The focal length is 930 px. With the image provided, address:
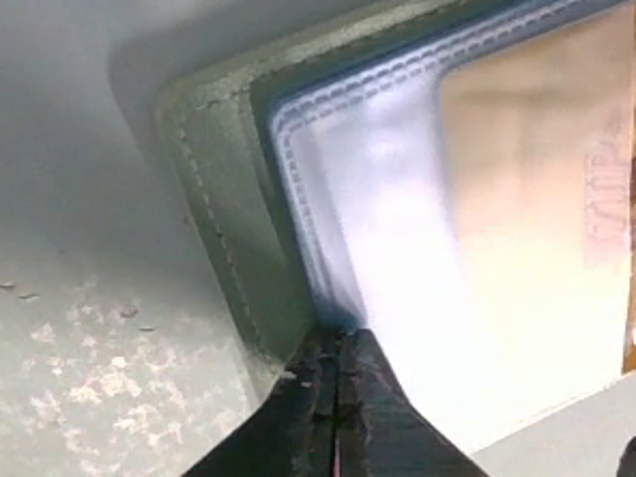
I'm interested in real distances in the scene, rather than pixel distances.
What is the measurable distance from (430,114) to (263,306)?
4.0 cm

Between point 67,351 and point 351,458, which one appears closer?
point 351,458

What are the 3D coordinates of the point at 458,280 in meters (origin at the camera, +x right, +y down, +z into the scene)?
(0.023, 0.007, 0.150)

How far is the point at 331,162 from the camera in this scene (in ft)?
0.415

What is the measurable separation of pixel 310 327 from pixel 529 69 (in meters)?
0.051

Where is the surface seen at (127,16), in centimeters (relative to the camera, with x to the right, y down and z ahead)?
(-2.2, -2.5, 10.6)

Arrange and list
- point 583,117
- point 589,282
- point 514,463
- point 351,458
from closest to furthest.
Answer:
point 351,458
point 583,117
point 589,282
point 514,463

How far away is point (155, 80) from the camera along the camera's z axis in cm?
11.2

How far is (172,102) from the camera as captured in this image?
0.115 m

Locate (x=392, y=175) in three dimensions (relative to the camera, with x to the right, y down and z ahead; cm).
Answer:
(1.1, -0.9, 13.2)

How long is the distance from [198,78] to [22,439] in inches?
2.47

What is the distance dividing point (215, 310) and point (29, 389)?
29 millimetres

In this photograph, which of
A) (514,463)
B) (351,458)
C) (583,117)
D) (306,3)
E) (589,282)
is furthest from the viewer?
(514,463)

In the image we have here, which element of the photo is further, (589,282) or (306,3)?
(589,282)

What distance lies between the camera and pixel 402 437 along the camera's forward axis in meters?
0.096

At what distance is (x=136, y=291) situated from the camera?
0.430 feet

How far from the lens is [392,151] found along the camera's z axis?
129mm

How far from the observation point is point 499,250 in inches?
5.85

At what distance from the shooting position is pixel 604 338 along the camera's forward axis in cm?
17.2

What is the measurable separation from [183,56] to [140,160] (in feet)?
0.049

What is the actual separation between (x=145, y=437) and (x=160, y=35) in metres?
0.070

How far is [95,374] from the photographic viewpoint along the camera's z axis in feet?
0.451
